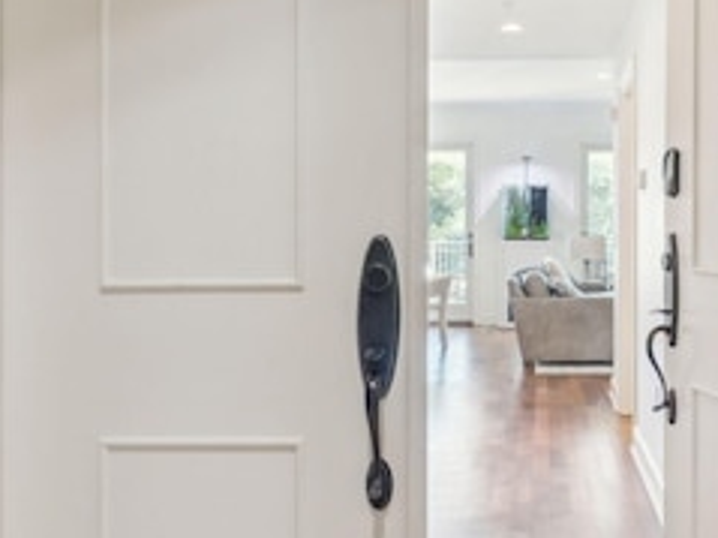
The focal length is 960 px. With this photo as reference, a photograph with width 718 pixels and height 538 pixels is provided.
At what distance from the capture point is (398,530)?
1652mm

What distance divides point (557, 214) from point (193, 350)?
11286mm

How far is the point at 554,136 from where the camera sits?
12.6 metres

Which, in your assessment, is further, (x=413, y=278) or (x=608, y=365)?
(x=608, y=365)

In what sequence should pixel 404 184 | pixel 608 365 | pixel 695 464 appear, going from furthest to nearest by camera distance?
pixel 608 365 > pixel 695 464 > pixel 404 184

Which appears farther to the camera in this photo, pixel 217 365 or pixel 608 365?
pixel 608 365

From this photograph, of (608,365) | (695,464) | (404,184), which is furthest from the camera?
(608,365)

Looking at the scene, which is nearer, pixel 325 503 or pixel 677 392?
pixel 325 503

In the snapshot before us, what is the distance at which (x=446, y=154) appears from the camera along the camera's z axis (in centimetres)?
1294

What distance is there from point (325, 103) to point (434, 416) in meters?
5.36

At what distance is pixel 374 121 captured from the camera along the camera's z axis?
5.37ft

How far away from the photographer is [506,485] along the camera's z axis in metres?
4.78

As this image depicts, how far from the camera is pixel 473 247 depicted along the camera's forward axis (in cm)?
1297

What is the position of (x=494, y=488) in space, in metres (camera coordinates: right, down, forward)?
(0.68, 1.08, 4.74)

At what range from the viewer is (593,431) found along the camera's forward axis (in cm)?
596

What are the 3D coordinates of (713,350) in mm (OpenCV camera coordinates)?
(786, 183, 2035)

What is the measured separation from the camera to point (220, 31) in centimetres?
168

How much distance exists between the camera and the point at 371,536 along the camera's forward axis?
5.45 ft

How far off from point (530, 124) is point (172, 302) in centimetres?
1144

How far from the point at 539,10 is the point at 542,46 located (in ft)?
4.92

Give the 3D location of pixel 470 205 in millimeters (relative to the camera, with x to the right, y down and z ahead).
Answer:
(1533, -853, 12945)

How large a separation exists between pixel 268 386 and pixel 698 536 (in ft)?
3.71

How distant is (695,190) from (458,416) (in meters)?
4.73
